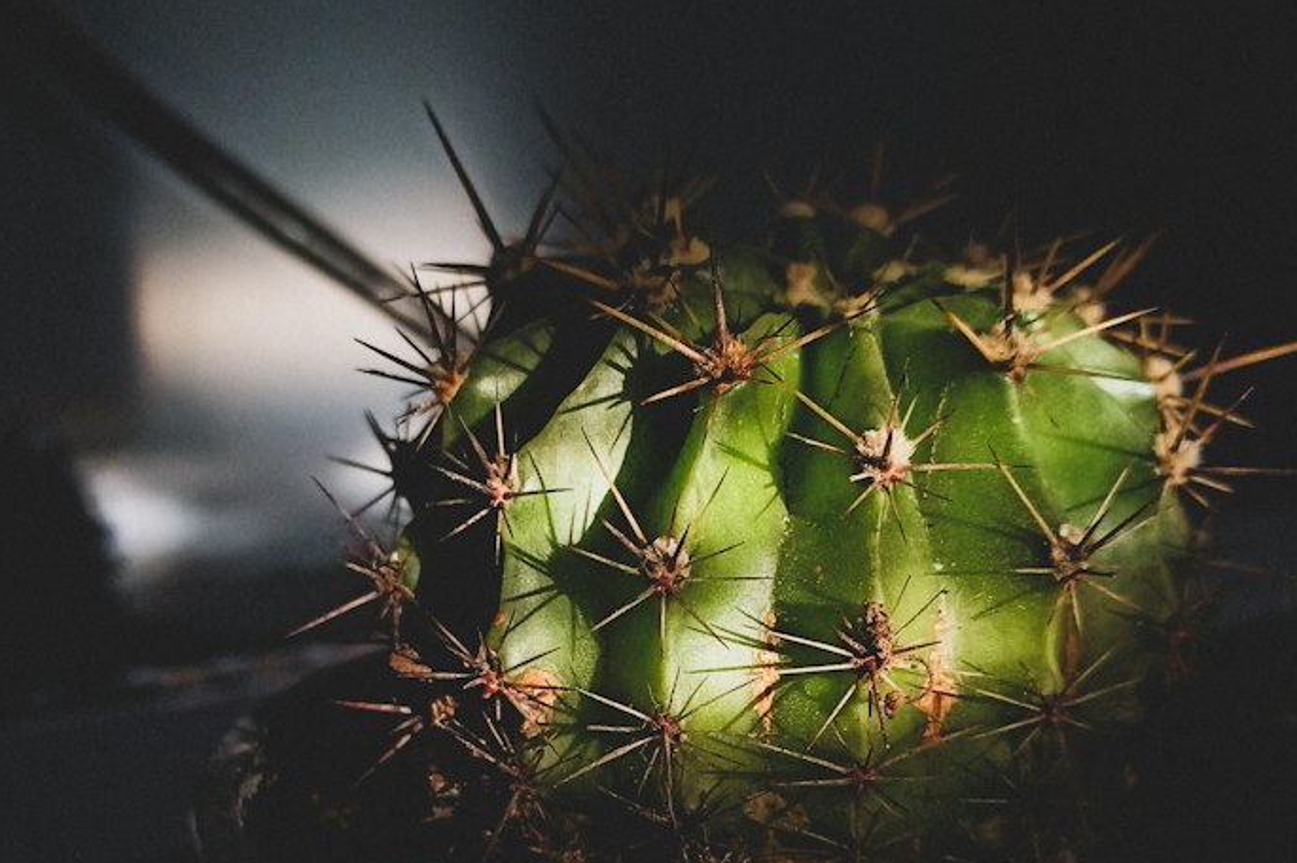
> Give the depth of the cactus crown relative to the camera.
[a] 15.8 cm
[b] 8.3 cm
a
